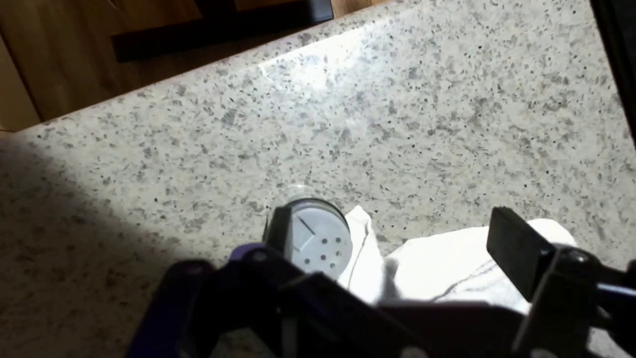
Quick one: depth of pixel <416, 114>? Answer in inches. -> 11.5 in
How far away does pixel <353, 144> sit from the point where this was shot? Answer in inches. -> 11.3 in
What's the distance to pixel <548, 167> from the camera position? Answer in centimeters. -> 31.2 cm
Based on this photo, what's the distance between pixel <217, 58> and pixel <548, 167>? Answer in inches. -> 35.6 in
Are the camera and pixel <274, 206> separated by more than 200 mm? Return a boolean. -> True
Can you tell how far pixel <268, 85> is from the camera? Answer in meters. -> 0.273 m
